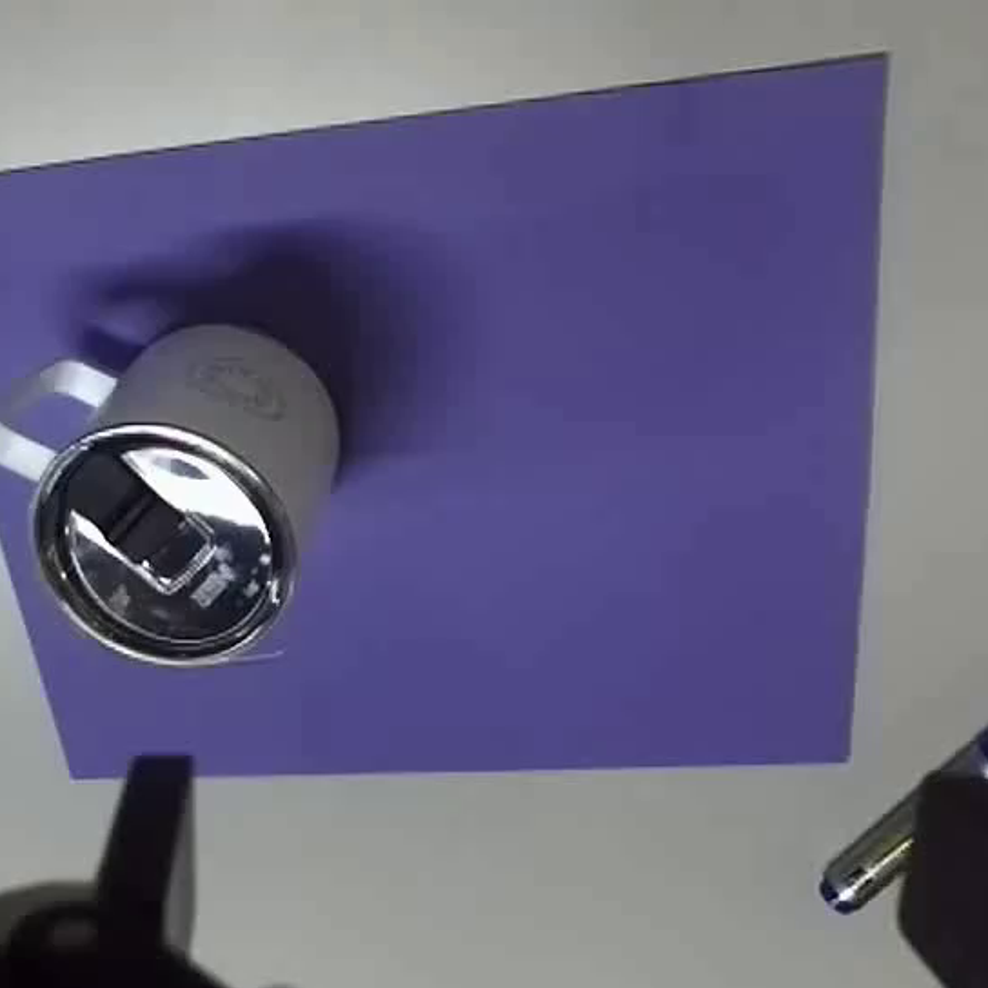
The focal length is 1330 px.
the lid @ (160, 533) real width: 8.2 cm.
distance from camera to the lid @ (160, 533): 41.8 cm.
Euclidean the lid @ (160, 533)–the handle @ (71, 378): 8.8 cm.
